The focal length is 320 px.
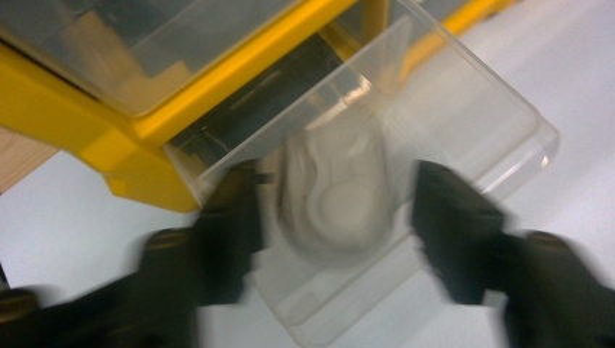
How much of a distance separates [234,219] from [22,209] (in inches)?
11.39

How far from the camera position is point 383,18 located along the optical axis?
14.2cm

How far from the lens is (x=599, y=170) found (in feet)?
0.645

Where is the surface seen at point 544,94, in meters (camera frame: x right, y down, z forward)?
(0.162, -0.054, 0.214)

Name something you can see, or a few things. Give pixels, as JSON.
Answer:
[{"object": "clear drawer", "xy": [466, 122]}]

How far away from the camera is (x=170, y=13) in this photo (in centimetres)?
9.2

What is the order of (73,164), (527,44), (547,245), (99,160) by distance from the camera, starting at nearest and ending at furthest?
(547,245)
(99,160)
(527,44)
(73,164)

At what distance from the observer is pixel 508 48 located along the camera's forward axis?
8.93 inches

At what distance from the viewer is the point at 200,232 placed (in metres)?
0.071

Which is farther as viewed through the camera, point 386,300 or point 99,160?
point 386,300

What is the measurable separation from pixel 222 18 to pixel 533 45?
229 millimetres

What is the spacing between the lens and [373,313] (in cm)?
19.7

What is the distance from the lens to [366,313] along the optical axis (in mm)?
193

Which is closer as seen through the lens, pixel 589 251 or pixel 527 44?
pixel 589 251

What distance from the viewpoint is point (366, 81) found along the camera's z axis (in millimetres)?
156

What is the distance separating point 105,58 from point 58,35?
0.012 metres

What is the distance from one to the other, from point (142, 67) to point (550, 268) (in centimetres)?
11.6

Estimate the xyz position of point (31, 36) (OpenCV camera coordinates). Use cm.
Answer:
(-6.6, -3.3, 7.5)
